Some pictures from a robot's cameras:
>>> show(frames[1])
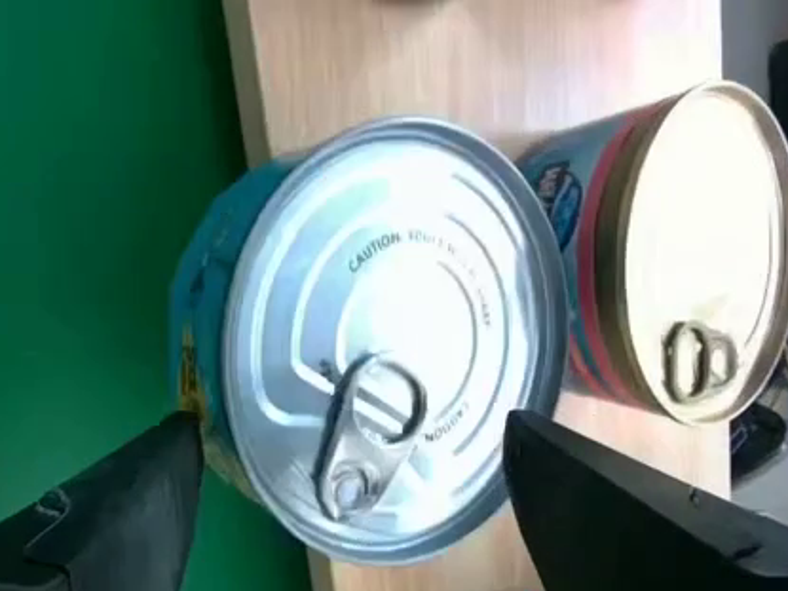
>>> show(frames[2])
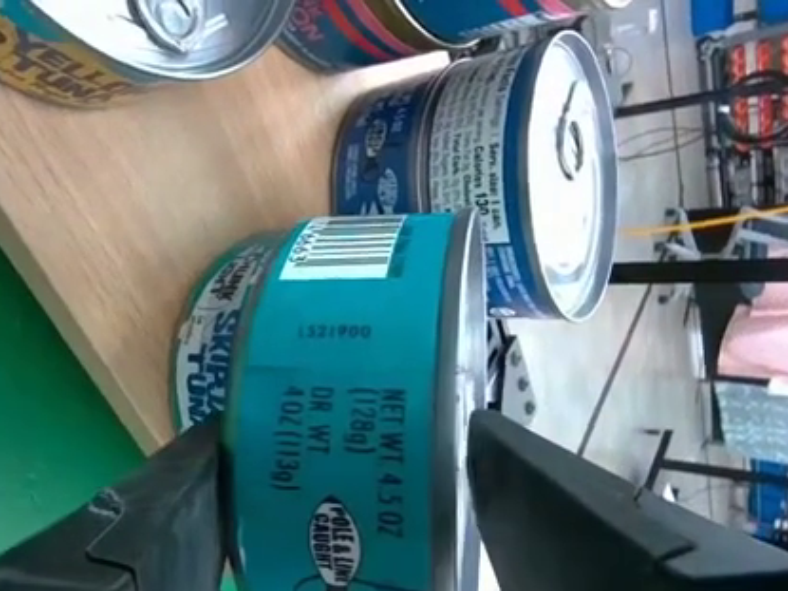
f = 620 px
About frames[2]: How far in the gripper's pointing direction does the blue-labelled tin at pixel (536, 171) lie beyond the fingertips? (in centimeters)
7

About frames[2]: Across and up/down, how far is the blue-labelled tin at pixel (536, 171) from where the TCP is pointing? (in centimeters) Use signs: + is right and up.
[5, 4]

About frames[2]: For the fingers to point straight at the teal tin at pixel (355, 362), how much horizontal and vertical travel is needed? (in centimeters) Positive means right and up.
[0, 2]

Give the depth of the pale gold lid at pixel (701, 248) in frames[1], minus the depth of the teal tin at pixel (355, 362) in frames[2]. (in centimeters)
6

